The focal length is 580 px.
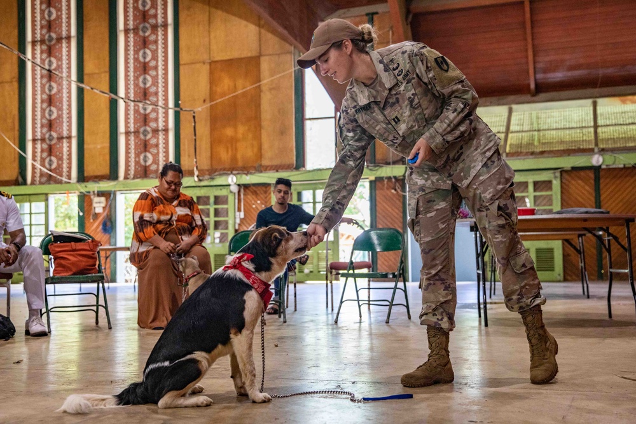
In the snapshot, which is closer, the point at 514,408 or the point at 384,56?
the point at 514,408

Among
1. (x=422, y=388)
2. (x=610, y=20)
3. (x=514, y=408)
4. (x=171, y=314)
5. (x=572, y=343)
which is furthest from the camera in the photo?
(x=610, y=20)

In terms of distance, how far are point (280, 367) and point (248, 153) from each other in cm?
1183

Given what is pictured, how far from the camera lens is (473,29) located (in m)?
10.0

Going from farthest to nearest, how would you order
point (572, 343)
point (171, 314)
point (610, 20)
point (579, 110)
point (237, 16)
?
point (237, 16) > point (579, 110) > point (610, 20) > point (171, 314) > point (572, 343)

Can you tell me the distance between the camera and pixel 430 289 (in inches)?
110

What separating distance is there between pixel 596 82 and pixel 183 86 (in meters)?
9.84

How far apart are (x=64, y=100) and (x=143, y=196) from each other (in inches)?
486

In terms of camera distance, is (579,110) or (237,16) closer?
(579,110)

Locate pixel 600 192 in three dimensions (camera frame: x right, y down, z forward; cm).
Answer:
(609, -43, 1258)

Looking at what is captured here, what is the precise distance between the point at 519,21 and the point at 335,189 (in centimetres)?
852

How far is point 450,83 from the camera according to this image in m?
2.59

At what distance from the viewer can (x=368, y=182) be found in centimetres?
1408

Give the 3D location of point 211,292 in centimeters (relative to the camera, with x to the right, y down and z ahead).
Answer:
(-45, 34, 247)

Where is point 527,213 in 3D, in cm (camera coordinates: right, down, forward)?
(188, 2, 523)

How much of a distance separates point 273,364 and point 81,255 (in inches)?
114

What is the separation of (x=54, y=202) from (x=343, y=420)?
15.6m

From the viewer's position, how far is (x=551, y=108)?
12.9 metres

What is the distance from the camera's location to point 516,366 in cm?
307

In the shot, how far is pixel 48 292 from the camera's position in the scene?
11.7m

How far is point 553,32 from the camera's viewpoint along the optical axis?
33.1ft

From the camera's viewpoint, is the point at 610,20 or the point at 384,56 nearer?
the point at 384,56

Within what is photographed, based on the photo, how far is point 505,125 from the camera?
42.9ft
